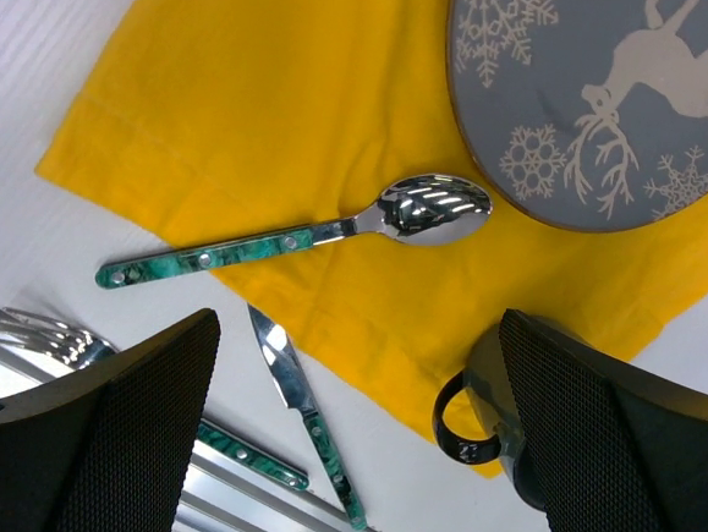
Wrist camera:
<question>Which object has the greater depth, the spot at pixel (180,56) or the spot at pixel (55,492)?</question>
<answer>Probably the spot at pixel (180,56).</answer>
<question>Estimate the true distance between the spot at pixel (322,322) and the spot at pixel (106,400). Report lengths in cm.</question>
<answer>I get 20 cm.</answer>
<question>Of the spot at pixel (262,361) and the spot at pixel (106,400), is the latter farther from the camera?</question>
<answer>No</answer>
